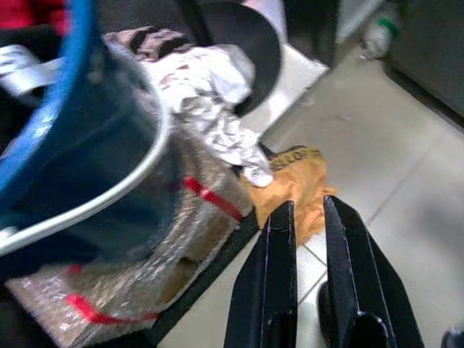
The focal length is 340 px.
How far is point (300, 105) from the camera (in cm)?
81.2
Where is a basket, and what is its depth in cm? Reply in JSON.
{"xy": [72, 93], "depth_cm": 20.8}
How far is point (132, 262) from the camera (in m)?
0.46
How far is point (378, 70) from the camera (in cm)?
84.4
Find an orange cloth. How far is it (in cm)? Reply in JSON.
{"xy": [293, 187], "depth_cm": 70.1}
